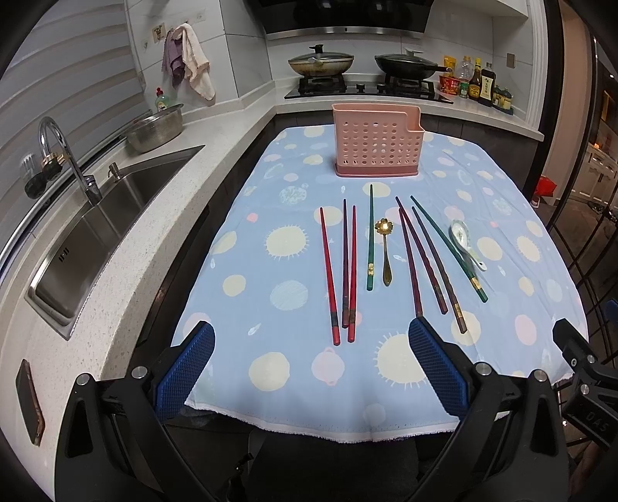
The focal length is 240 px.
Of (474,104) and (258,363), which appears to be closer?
(258,363)

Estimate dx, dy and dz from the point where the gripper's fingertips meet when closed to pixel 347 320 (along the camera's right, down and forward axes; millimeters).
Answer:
(44, 46, 133)

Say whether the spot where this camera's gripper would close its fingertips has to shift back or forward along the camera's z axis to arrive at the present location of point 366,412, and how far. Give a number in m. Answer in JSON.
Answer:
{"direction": "forward", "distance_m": 0.060}

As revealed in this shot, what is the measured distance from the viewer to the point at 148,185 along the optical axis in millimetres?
623

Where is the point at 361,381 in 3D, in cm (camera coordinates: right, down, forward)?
(5.3, 13.5, 21.4)

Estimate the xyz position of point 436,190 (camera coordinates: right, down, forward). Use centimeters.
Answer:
(25.6, -12.1, 42.1)

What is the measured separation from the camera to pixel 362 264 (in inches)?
12.55

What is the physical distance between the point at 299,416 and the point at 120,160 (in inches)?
40.37

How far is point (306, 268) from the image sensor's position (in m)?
0.324

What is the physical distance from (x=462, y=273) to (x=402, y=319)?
122 mm

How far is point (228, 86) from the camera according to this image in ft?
2.449

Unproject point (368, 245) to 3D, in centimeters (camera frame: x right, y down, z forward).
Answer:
(8.6, -0.7, 34.0)

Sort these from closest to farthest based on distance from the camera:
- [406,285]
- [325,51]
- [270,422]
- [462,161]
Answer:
[270,422], [406,285], [462,161], [325,51]

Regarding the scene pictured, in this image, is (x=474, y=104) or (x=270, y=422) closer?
(x=270, y=422)

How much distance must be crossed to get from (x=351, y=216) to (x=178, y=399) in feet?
1.184

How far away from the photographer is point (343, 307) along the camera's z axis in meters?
0.276

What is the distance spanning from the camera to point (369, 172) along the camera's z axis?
466 millimetres

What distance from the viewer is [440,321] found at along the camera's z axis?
24.7 cm

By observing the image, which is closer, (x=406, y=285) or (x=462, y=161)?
(x=406, y=285)

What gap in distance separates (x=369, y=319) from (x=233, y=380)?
17.2 cm

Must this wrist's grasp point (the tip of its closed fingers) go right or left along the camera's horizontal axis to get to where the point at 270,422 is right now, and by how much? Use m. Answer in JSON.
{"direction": "left", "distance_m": 0.040}

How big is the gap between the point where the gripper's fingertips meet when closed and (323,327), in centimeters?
14.3

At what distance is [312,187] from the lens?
452mm

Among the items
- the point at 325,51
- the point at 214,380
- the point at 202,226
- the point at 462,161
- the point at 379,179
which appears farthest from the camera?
the point at 325,51

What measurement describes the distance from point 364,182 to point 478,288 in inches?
11.53

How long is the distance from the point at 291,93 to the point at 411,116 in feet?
2.426

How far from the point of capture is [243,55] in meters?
0.750
